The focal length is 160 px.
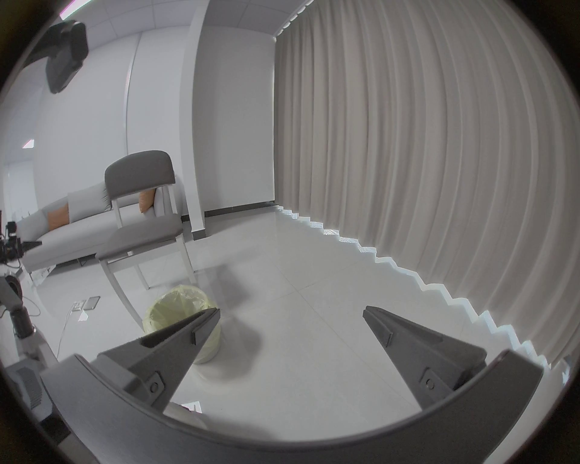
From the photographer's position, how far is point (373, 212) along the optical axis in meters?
1.090

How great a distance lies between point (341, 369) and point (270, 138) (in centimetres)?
259.4

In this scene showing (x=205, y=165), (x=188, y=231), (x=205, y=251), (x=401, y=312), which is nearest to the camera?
(x=401, y=312)

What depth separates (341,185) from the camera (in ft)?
4.386

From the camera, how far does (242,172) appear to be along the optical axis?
2.110 meters

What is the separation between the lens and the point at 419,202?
29.25 inches

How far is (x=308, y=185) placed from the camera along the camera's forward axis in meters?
1.712

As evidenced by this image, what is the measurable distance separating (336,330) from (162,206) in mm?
1566

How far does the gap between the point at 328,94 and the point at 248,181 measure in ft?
5.007

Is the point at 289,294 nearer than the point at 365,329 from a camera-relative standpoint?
No

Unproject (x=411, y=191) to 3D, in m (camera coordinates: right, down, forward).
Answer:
(0.754, -0.252, 0.801)

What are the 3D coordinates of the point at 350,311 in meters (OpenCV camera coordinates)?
(0.299, 0.390, 0.691)

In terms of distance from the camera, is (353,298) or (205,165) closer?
(353,298)

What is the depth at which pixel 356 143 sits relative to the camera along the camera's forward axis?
1061 mm

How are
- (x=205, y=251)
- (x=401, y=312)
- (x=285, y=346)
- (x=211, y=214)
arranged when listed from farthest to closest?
(x=211, y=214) > (x=205, y=251) > (x=401, y=312) > (x=285, y=346)

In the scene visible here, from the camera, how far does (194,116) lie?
1514 millimetres

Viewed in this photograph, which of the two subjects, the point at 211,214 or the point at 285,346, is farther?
the point at 211,214

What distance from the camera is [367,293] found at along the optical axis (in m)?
0.793

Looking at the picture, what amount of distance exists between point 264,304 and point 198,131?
2150 millimetres

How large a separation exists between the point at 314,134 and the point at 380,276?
1403 mm

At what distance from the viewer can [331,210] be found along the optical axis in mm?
1468

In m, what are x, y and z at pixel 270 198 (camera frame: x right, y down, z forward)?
(-0.308, -0.537, 2.469)

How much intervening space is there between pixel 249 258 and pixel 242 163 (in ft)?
5.014
